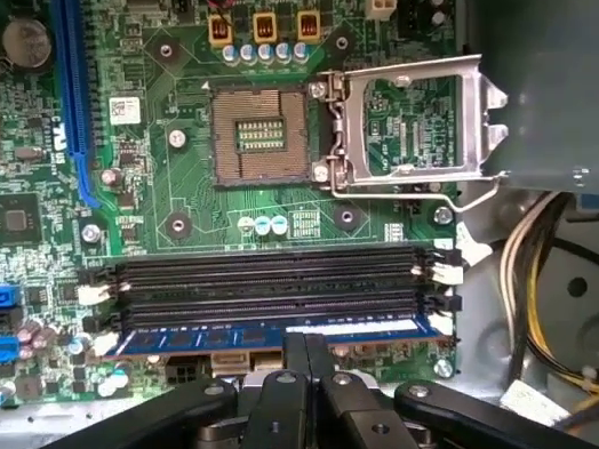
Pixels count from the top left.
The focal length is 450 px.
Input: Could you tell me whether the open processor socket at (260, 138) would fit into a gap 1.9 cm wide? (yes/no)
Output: No.
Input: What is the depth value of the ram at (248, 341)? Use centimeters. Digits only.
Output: 18.5
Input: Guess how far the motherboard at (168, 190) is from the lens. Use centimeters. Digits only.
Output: 19.9
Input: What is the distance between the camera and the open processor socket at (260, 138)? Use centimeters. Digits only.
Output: 19.6
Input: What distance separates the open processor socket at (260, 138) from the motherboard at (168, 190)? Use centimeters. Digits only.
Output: 4.6
